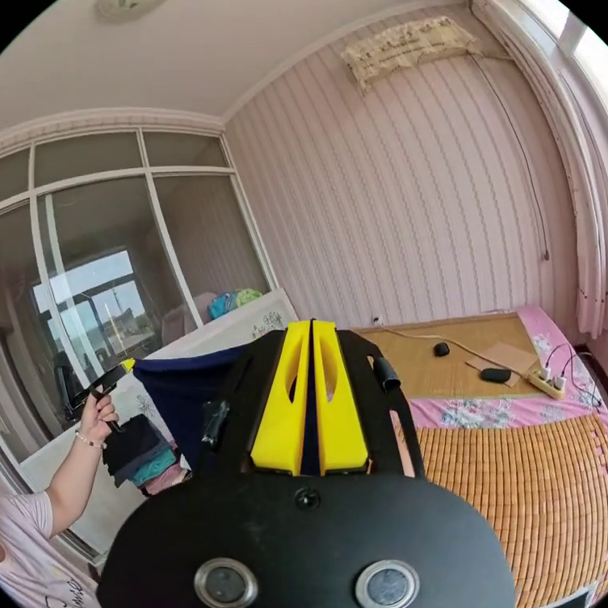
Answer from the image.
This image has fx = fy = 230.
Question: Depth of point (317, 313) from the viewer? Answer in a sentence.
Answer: Point (317, 313) sits about 2029 mm away.

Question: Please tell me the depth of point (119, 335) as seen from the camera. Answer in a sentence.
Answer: That's 1155 mm.

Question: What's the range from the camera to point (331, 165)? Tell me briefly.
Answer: Around 1452 mm.

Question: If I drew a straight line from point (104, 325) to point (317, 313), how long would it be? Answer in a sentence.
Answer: The distance is about 1660 mm.

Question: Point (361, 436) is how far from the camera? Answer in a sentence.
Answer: Point (361, 436) sits about 60 mm away.

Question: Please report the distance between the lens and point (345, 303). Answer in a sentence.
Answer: Its depth is about 1829 mm.

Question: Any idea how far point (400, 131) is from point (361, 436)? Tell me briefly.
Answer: Looks like 1653 mm.

